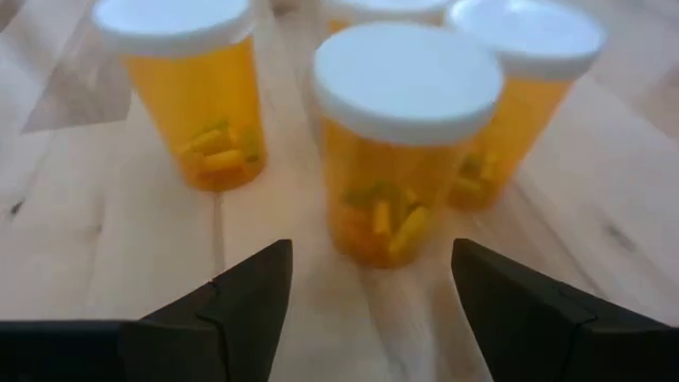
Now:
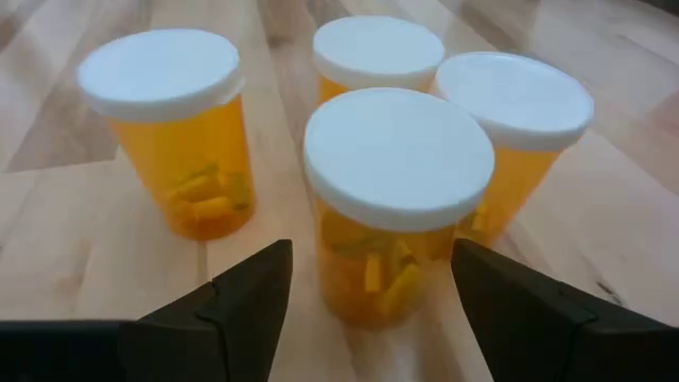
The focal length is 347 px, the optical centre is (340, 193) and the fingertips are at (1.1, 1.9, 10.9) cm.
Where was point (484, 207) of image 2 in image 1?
[492, 156]
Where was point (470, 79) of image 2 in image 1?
[479, 14]
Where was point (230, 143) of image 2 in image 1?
[242, 90]
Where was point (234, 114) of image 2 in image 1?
[245, 57]
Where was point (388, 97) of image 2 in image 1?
[396, 29]
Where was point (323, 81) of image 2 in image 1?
[331, 23]
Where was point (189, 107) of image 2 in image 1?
[200, 44]
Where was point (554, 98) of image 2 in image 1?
[565, 28]
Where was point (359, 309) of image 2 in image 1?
[371, 250]
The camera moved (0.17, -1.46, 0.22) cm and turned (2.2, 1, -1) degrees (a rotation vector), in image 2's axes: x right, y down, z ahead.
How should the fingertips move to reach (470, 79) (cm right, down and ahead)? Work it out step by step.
Same point in image 1: (479, 14)
Lens distortion: small
Corrected for the turn = (479, 14) rotated by (-2.2, -1, 1) degrees = (472, 34)
Shift in y = 34 - 79 = -45 px
Pixels from centre = 34 - 193 = -159 px
Depth = (focal length * move down - pixels from centre * move ahead) / shift = (347 * (-1.46) - (-159) * 0.22) / (-45) = (-506.62 - (-34.98)) / (-45) = -471.64 / (-45) = 10.5 cm
Right of the camera = (x - centre x) * depth / focal length = (470 - 340) * 10.5 / 347 = 3.9 cm
Down from the camera = (y - centre y) * depth / focal length = (79 - 193) * 10.5 / 347 = -3.4 cm
Offset = (right, down, depth) - fingertips = (3.9, -3.4, 10.5) - (1.1, 1.9, 10.9) = (2.8, -5.3, -0.4) cm
Between the fingers? no
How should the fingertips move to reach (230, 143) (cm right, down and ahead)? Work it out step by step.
Same point in image 1: (242, 90)
Lens distortion: small
Corrected for the turn = (242, 90) rotated by (-2.2, -1, 1) degrees = (238, 102)
Shift in y = 102 - 143 = -41 px
Pixels from centre = 102 - 193 = -91 px
Depth = (focal length * move down - pixels from centre * move ahead) / shift = (347 * (-1.46) - (-91) * 0.22) / (-41) = (-506.62 - (-20.02)) / (-41) = -486.6 / (-41) = 11.9 cm
Right of the camera = (x - centre x) * depth / focal length = (230 - 340) * 11.9 / 347 = -3.8 cm
Down from the camera = (y - centre y) * depth / focal length = (143 - 193) * 11.9 / 347 = -1.7 cm
Offset = (right, down, depth) - fingertips = (-3.8, -1.7, 11.9) - (1.1, 1.9, 10.9) = (-4.9, -3.6, 1.0) cm
Between the fingers? no
